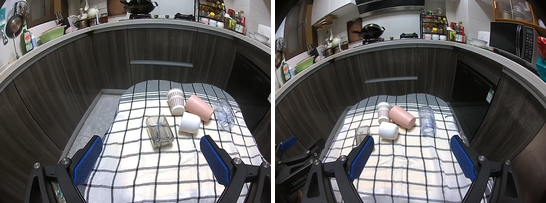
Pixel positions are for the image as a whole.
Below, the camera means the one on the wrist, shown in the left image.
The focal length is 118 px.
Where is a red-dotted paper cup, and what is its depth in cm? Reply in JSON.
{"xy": [176, 101], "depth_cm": 44.6}
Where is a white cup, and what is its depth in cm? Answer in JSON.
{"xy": [189, 122], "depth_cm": 36.1}
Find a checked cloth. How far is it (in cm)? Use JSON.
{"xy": [152, 174], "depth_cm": 28.5}
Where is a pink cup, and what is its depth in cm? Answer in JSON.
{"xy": [199, 107], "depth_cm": 41.6}
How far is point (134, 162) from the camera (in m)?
0.313
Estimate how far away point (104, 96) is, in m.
1.352
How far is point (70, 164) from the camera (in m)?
0.060
